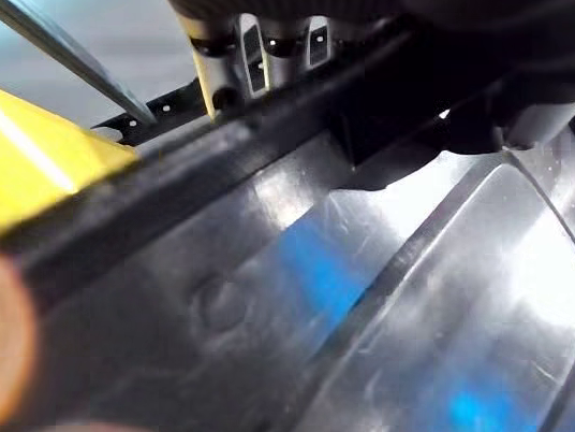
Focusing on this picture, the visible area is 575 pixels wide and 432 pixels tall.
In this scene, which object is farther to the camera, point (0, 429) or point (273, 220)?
point (273, 220)

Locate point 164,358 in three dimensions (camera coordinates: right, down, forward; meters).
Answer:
(-0.028, 0.032, 0.077)

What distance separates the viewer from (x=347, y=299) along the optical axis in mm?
111

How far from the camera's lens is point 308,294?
0.101 meters

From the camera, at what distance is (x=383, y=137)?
90 mm

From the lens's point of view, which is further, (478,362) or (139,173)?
(478,362)

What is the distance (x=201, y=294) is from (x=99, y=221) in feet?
0.092

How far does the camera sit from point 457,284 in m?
0.134

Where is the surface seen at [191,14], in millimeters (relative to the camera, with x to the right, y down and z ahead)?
(-21, -44, 76)

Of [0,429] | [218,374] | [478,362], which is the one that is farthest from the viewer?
[478,362]

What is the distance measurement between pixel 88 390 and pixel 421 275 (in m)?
0.110

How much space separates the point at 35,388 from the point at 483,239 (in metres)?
0.160

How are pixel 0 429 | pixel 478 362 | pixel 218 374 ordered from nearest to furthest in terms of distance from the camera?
pixel 0 429 → pixel 218 374 → pixel 478 362

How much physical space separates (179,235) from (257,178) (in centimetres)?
2.3

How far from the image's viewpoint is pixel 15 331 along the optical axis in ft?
0.208

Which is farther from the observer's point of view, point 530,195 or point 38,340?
point 530,195

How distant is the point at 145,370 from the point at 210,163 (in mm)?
48

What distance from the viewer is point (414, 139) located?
0.332 feet

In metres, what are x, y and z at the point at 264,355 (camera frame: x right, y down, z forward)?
(-0.006, 0.037, 0.090)

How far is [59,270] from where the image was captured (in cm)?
6.9

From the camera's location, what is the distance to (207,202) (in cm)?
8.0

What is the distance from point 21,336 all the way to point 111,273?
0.018 meters

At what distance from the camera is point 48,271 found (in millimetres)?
68
